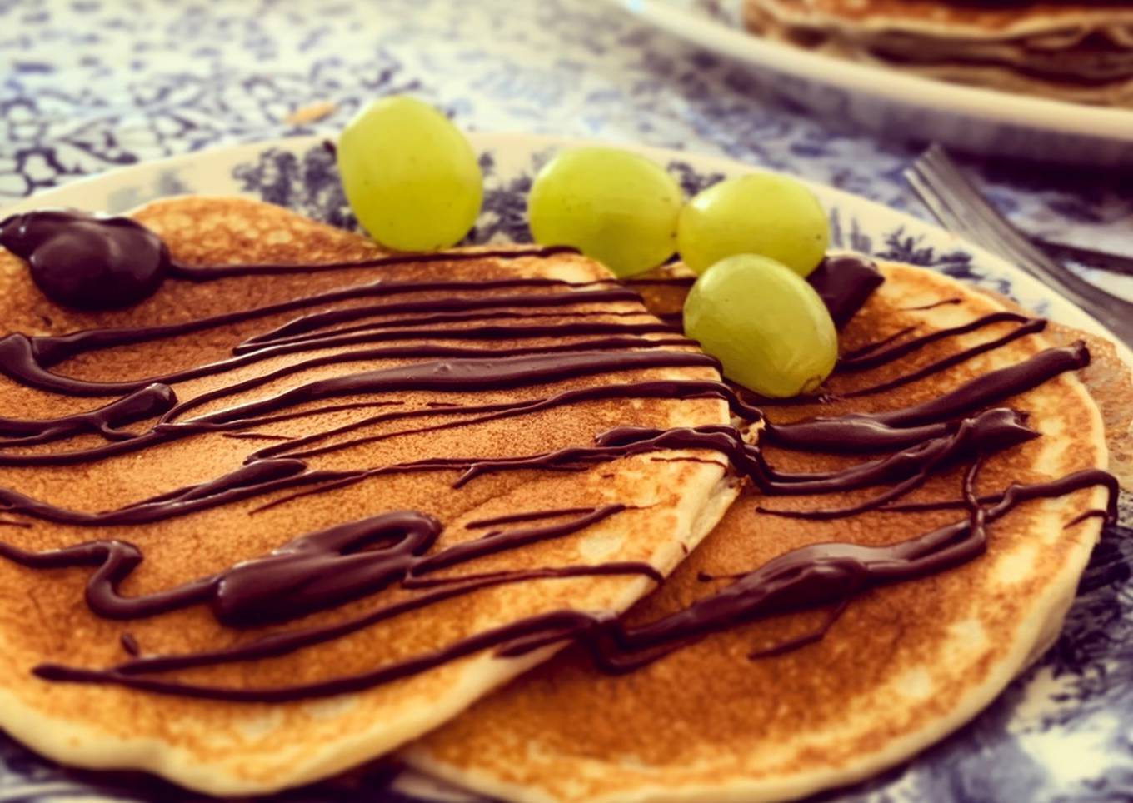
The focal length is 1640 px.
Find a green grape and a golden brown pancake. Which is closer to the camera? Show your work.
Green grape: pixel (762, 325), depth: about 25.9 cm
Golden brown pancake: pixel (859, 655), depth: about 22.2 cm
Depths: 22.2 < 25.9
Closer: golden brown pancake
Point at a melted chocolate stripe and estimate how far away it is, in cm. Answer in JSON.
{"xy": [361, 263], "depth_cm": 28.8}
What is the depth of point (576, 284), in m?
0.28
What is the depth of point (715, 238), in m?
0.28
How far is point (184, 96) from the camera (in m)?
0.39
